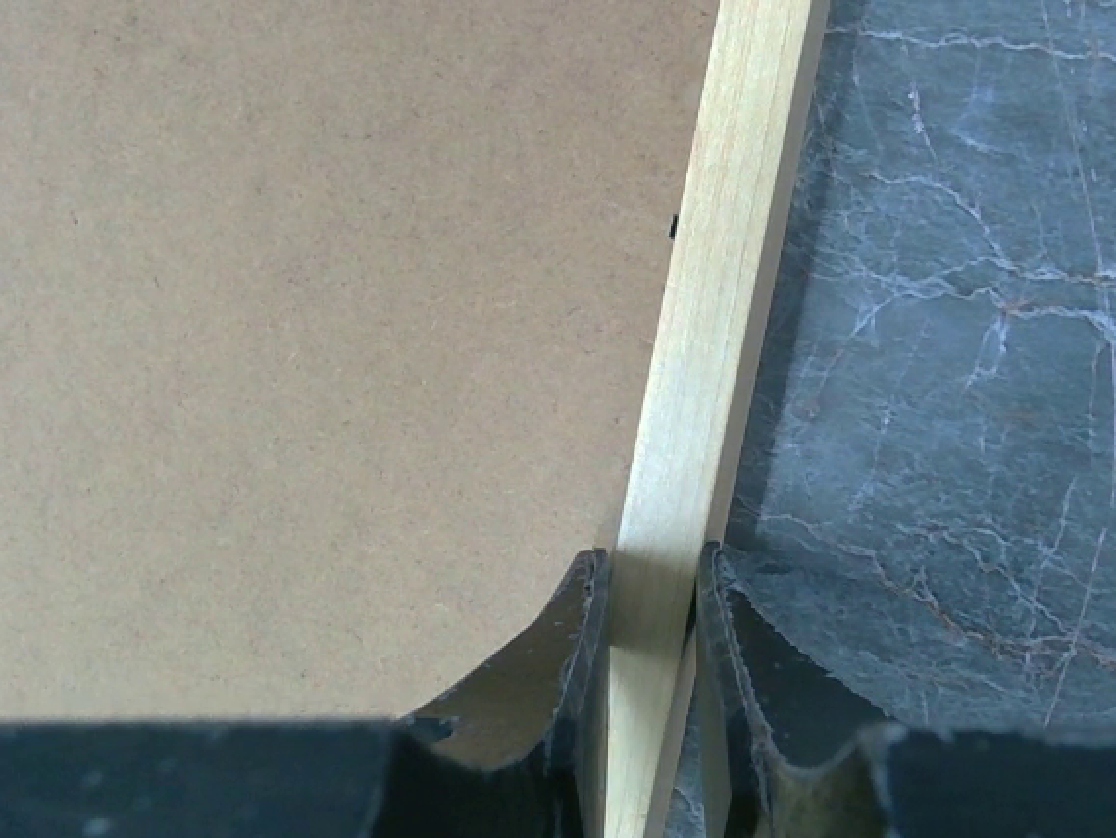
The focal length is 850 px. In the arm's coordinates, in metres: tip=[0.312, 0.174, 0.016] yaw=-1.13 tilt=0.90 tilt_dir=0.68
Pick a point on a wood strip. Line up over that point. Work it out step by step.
Wood strip: at (714, 303)
Where the gripper would land: (657, 569)
Gap right in the picture: about 0.011 m
Gap up in the picture: about 0.046 m
Picture right, in the arm's axes = (cos(yaw), sin(yaw)) = (cos(-1.13), sin(-1.13)) = (0.427, -0.904)
Picture up, in the arm's axes = (-sin(yaw), cos(yaw)) = (0.904, 0.427)
Move = gap right * picture right + gap up * picture up = 0.011 * (0.427, -0.904) + 0.046 * (0.904, 0.427) = (0.046, 0.010) m
Goal = tip + move = (0.312, 0.174) + (0.046, 0.010) = (0.358, 0.184) m
Length of the move = sqrt(0.046^2 + 0.010^2) = 0.047 m
Already lined up (within 0.02 m)? 0.047 >= 0.02, so no
